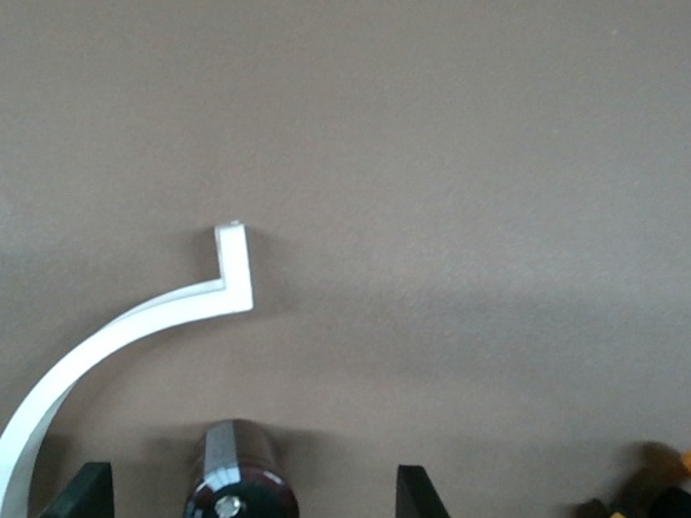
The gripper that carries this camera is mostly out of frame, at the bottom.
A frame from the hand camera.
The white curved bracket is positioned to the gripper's left.
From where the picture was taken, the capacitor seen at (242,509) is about 135 millimeters away.
